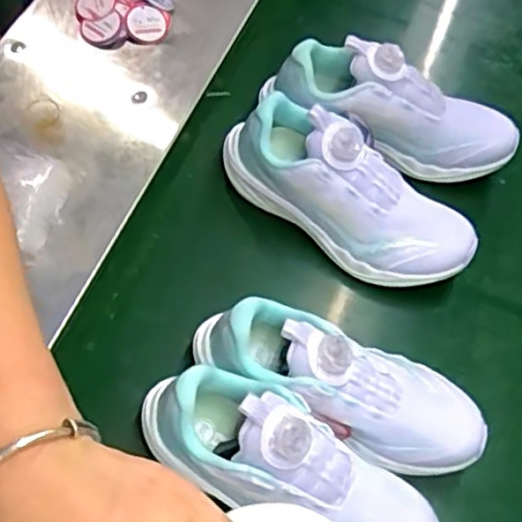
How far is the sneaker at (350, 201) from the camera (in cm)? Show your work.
Edge pixels: (245, 120), (456, 274)
Physical size parallel to the image plane: about 25.5 cm
Size in pixels = sqrt((456 - 245)^2 + (274 - 120)^2) = 261 px
Focal length: about 660 px
Depth = focal length * physical size / size in pixels = 660 * 25.5 / 261 = 64.5 cm
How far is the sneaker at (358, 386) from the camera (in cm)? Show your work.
Edge pixels: (208, 318), (482, 455)
Physical size parallel to the image plane: about 25.4 cm
Size in pixels = sqrt((482 - 208)^2 + (455 - 318)^2) = 306 px
Depth = focal length * physical size / size in pixels = 660 * 25.4 / 306 = 54.8 cm
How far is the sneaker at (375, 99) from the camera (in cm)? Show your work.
Edge pixels: (291, 51), (507, 162)
Physical size parallel to the image plane: about 25.5 cm
Size in pixels = sqrt((507 - 291)^2 + (162 - 51)^2) = 243 px
Depth = focal length * physical size / size in pixels = 660 * 25.5 / 243 = 69.3 cm
